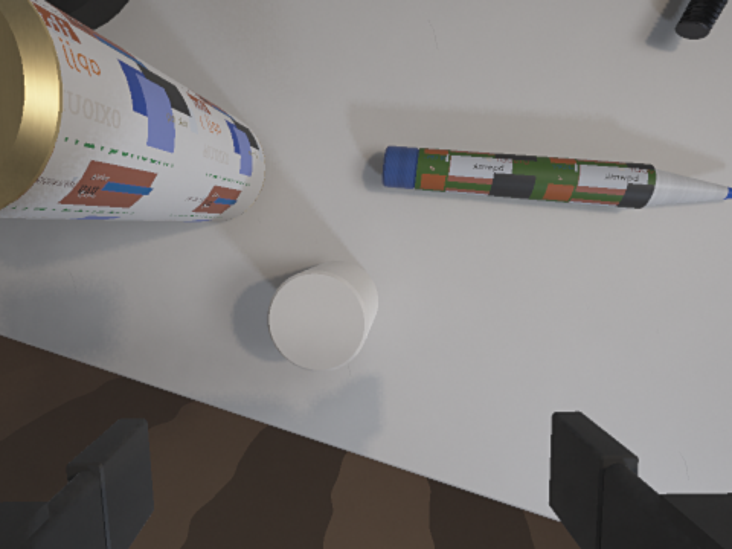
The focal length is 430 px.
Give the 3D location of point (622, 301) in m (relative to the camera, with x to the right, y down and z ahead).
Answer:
(0.114, 0.012, 0.203)

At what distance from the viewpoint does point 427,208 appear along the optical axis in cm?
20.7

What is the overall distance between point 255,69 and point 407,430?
0.634 feet

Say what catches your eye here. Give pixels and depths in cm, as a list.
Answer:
- can (37, 118): 8.3 cm
- cylinder (322, 316): 16.5 cm
- marker (545, 179): 18.3 cm

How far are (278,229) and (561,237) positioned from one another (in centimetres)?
13.2

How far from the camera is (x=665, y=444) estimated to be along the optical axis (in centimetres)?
20.7

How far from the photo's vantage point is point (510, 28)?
0.639 ft

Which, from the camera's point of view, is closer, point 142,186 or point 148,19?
point 142,186

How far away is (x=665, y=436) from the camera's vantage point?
207mm

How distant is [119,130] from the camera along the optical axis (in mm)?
103

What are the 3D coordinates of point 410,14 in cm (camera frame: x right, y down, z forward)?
(2.0, -11.7, 19.8)

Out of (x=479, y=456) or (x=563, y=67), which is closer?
(x=563, y=67)

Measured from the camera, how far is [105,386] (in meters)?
0.60

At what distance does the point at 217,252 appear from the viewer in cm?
22.0

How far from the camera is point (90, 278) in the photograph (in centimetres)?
23.0

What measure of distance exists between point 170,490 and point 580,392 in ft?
1.39

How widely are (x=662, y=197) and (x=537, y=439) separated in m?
0.12

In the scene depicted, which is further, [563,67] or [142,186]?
[563,67]
